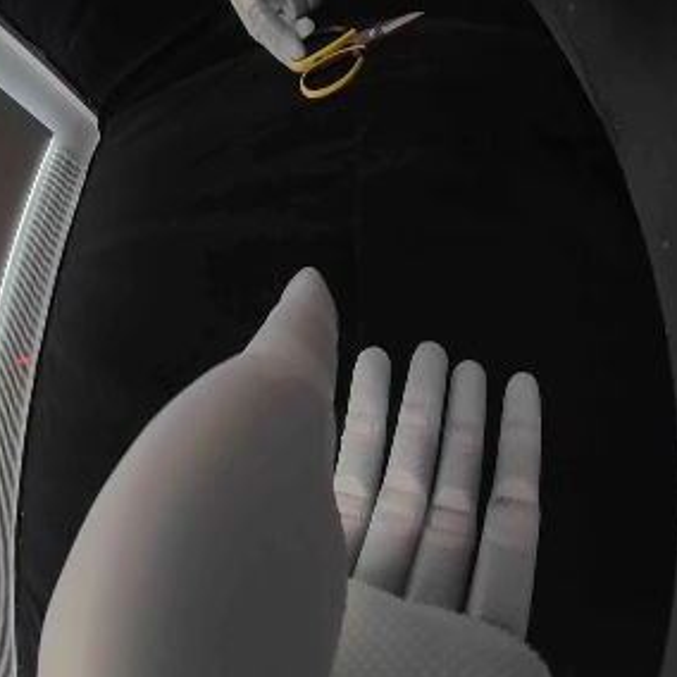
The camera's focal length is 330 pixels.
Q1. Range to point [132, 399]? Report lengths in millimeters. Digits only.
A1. 754

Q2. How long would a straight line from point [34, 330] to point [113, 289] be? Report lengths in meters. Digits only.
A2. 0.593

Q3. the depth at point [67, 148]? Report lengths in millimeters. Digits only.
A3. 1178

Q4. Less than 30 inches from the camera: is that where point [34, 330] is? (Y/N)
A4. N.

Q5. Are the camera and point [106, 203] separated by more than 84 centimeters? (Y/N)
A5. Y.

